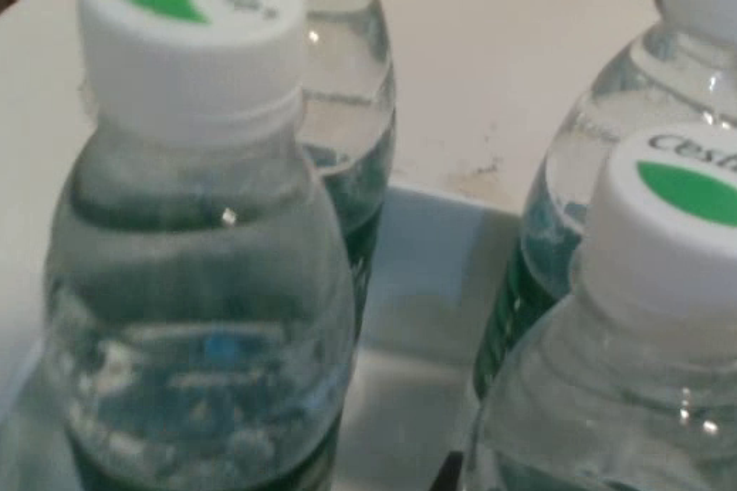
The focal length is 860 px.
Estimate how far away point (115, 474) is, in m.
0.170
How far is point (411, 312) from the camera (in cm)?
31.9
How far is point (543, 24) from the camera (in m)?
0.546
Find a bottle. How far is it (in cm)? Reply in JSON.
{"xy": [199, 351], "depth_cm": 14.7}
